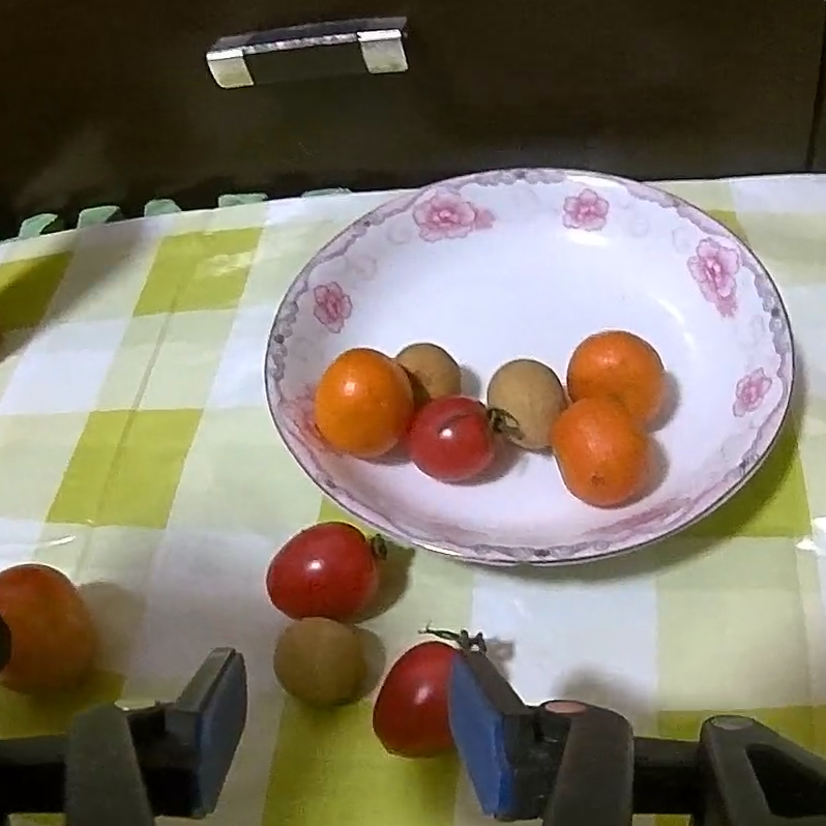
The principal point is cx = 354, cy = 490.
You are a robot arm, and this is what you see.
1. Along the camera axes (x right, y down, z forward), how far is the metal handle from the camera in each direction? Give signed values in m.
0.001, -0.189, 0.288
